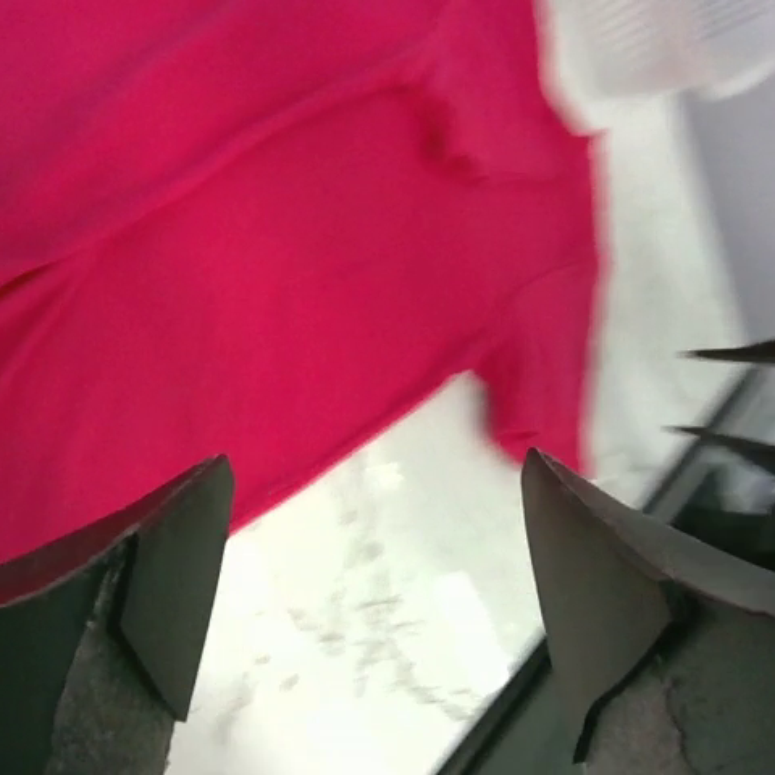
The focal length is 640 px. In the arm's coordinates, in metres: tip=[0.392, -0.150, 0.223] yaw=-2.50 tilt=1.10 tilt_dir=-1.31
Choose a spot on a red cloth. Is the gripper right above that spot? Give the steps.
Red cloth: pixel (168, 234)
Spot straight below the gripper: (135, 460)
Gap right in the image ≈ 0.012 m
Gap up in the image ≈ 0.120 m
Image right, in the arm's axes = (cos(yaw), sin(yaw)) = (cos(-2.50), sin(-2.50)) = (-0.801, -0.598)
Image up, in the arm's axes = (-sin(yaw), cos(yaw)) = (0.598, -0.801)
Move = gap right * image right + gap up * image up = 0.012 * (-0.801, -0.598) + 0.120 * (0.598, -0.801) = (0.062, -0.103) m
Target = tip + move = (0.392, -0.150) + (0.062, -0.103) = (0.454, -0.253) m
Distance to move = sqrt(0.062^2 + (-0.103)^2) = 0.120 m
Lined up (within 0.02 m)? 0.120 >= 0.02, so no
